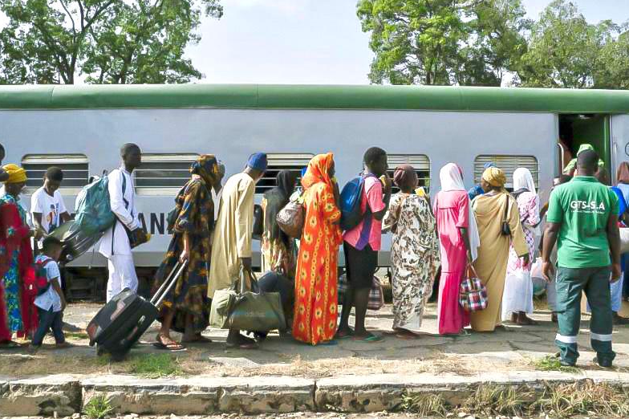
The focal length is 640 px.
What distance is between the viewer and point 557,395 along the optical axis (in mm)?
4303

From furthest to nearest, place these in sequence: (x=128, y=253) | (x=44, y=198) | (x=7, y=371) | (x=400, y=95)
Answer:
(x=400, y=95)
(x=44, y=198)
(x=128, y=253)
(x=7, y=371)

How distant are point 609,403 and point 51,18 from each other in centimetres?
2012

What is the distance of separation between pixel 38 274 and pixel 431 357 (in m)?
3.22

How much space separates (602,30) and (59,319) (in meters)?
26.5

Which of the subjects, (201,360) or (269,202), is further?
(269,202)

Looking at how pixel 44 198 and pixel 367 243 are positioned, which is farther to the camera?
pixel 44 198

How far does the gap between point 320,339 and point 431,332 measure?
1336mm

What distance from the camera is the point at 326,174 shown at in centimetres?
544

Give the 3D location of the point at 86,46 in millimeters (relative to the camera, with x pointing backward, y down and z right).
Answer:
(-20216, -5148, -7233)

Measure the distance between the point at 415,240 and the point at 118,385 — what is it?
111 inches

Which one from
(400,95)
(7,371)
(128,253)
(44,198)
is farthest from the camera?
(400,95)

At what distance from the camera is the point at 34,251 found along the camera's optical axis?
5899 mm

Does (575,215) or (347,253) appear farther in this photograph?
(347,253)

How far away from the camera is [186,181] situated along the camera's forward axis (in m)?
8.12

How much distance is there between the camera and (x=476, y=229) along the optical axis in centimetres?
594

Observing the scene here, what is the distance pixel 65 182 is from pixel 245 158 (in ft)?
7.61

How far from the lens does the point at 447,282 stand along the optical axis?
19.3 feet

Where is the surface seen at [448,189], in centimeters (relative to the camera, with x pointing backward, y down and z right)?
(-589, -19, 122)

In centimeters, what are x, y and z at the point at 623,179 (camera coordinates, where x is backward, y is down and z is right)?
(-683, -31, 323)

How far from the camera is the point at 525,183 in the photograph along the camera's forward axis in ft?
22.7

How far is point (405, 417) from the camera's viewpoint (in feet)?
13.6

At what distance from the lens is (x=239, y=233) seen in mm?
5176
